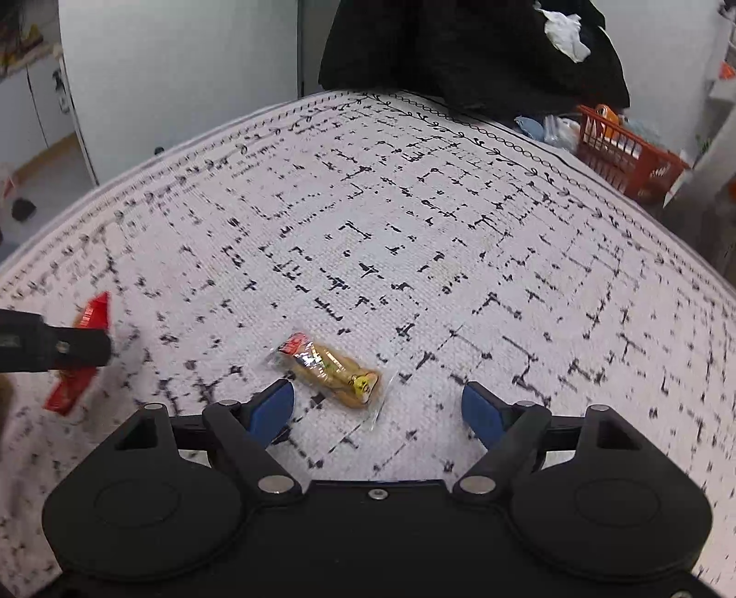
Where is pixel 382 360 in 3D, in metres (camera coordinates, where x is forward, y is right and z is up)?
(0.168, 0.002, -0.029)

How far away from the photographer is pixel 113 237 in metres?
0.220

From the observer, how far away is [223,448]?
0.221 ft

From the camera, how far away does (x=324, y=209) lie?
0.237 metres

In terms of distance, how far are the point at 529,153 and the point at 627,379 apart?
25.2 centimetres

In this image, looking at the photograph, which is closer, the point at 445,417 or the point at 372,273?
the point at 445,417

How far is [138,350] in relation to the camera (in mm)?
163

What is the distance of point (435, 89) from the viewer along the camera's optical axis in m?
0.366

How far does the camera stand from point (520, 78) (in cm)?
34.6

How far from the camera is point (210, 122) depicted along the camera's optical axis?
1.068 meters

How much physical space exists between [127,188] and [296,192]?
185 mm

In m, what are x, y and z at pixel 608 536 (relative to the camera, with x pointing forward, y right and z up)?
(0.035, 0.037, -0.037)

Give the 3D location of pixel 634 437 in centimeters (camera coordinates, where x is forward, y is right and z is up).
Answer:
(6.5, 6.6, -3.5)

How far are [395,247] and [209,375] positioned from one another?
134 millimetres

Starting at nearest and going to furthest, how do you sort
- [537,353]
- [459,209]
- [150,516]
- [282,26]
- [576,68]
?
1. [150,516]
2. [537,353]
3. [459,209]
4. [576,68]
5. [282,26]

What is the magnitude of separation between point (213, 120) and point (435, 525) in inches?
55.73

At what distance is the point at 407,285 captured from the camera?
196 mm

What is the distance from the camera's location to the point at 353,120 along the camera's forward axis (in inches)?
13.06

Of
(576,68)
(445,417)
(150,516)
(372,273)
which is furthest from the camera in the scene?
(576,68)

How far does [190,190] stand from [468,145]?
26.7cm

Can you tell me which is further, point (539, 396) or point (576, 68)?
point (576, 68)

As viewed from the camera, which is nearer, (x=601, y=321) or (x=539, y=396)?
(x=539, y=396)

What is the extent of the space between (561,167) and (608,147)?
93 millimetres
